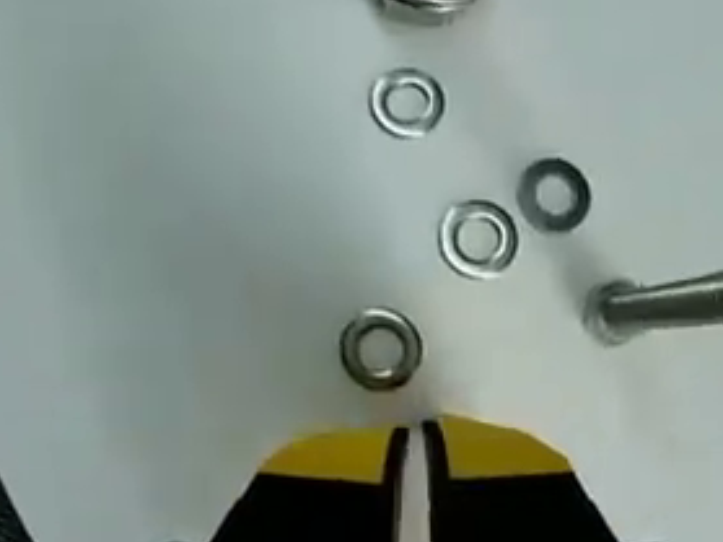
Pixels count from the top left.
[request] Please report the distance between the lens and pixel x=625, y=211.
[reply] The depth is 5.3 in.
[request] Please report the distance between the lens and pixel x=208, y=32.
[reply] The depth is 5.7 in.
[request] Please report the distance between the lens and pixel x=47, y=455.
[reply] The depth is 5.2 in.
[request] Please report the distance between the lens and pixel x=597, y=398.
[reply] The depth is 5.1 in.
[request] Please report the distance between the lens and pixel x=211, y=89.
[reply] The depth is 5.6 in.
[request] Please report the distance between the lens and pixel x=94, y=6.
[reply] The depth is 5.8 in.
